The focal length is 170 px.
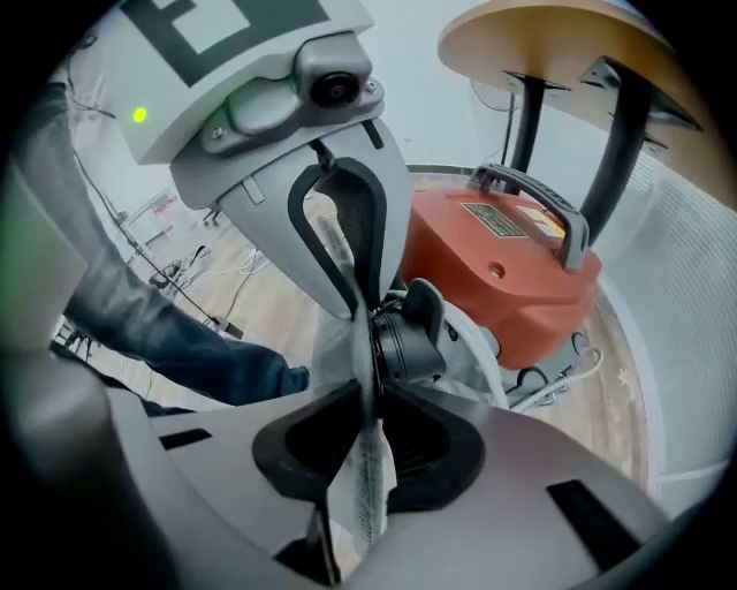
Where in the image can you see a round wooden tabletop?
(553, 47)

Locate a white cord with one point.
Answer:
[564,382]

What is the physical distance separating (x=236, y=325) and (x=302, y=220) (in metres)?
0.77

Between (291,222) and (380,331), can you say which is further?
(380,331)

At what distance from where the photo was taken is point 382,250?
4.25 inches

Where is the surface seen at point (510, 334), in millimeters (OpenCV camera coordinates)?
(98, 28, 102)

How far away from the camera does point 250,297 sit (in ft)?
2.27

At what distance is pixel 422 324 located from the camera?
118 millimetres

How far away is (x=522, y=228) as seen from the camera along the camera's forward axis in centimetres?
12.4

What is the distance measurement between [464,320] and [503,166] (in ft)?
0.53

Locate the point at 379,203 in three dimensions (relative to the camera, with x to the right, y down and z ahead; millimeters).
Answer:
(4, -57, 99)

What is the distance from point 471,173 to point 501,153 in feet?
1.24

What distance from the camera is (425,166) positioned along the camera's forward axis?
56.89 inches

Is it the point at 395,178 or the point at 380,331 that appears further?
the point at 380,331

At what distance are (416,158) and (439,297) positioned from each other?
1.92 m

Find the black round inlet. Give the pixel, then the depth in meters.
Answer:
[405,340], 0.116 meters

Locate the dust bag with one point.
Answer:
(366, 478)

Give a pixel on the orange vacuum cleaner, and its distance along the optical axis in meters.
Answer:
[507,278], 0.090 meters

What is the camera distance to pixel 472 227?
120mm

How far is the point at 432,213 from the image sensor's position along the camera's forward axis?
5.12 inches

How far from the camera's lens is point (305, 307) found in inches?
25.37

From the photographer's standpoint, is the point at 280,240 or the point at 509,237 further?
the point at 509,237
